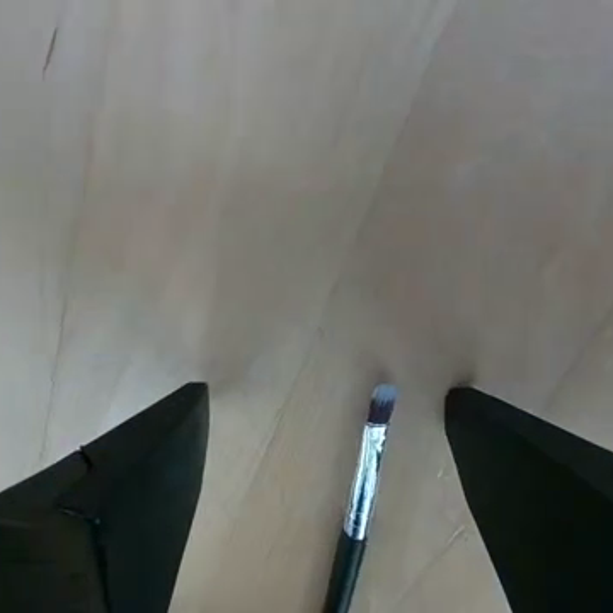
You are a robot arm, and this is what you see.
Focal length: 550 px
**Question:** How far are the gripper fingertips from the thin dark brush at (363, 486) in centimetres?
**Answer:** Looks like 1.8 cm.

